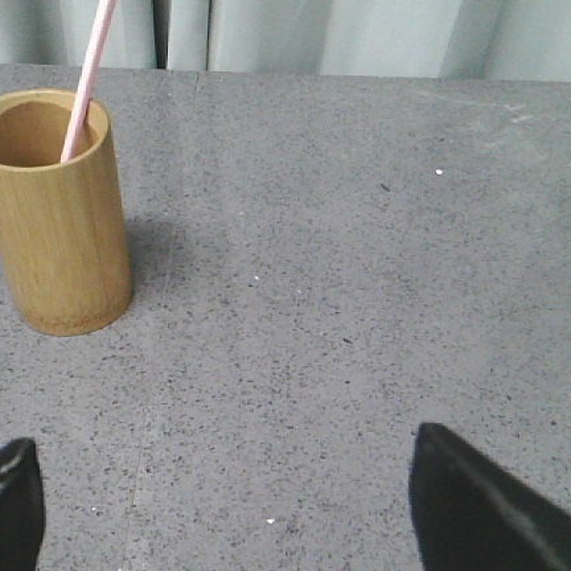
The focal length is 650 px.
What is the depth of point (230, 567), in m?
0.316
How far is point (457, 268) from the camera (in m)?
0.466
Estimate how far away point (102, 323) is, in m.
0.414
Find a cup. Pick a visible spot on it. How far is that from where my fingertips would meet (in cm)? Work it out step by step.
Where the fingertips would meet: at (238, 480), depth ≈ 11.7 cm
Cup: at (54, 214), depth ≈ 34.0 cm
Forward = object depth - fingertip depth = 34.0 - 11.7 = 22.3 cm
Right of the fingertips ≈ -9.0 cm
Down from the fingertips ≈ -7.7 cm
Total distance = sqrt(forward^2 + right^2 + down^2) = sqrt(22.3^2 + (-9.0)^2 + (-7.7)^2) = 25.3 cm
